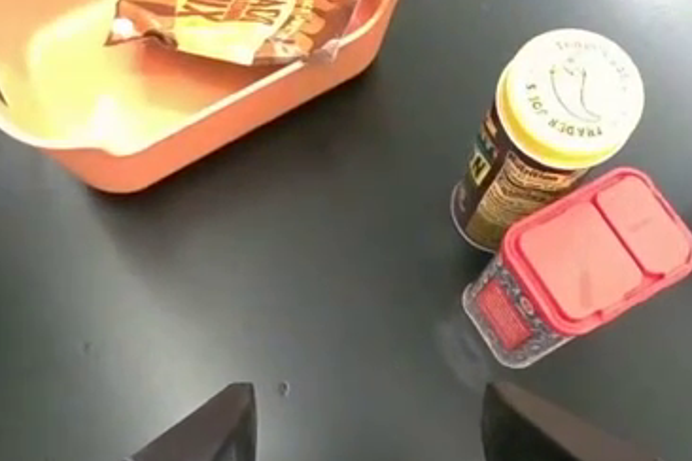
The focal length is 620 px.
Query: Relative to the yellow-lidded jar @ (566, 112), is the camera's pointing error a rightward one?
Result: no
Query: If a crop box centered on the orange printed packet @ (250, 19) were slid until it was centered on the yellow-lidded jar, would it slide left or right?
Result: right
